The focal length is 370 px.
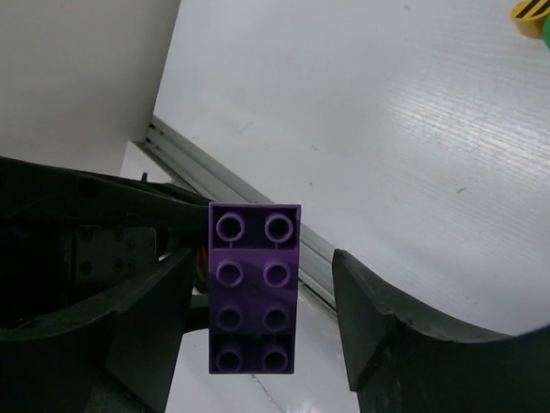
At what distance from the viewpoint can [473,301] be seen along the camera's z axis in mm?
295

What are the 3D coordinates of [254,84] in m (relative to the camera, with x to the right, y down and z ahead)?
(-0.027, -0.161, 0.488)

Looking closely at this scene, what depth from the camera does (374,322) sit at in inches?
3.26

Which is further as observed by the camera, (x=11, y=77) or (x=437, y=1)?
(x=11, y=77)

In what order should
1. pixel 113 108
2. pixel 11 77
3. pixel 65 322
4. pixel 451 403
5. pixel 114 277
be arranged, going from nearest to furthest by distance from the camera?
pixel 451 403, pixel 65 322, pixel 114 277, pixel 11 77, pixel 113 108

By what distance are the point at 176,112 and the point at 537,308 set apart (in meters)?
0.562

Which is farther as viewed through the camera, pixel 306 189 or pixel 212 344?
pixel 306 189

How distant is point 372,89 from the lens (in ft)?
1.195

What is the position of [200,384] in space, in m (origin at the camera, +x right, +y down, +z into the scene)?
(-0.115, 0.275, 0.565)

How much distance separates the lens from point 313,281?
0.422 m

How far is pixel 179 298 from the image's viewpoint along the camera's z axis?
124 millimetres

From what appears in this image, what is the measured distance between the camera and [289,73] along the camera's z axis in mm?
444

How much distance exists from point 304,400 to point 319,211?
0.711 ft

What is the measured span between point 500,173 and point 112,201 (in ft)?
0.911

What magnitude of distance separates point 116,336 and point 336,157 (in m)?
0.341

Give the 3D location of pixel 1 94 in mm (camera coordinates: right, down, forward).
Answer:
(-433, -177, 580)

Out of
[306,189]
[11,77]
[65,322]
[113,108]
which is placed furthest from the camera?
[113,108]

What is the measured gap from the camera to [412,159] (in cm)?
33.4

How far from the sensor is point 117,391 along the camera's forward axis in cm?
7.8

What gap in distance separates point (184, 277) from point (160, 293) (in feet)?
0.087

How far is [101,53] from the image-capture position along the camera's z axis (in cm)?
64.1

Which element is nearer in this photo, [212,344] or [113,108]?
[212,344]

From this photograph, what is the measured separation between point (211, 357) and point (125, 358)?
5.7 cm
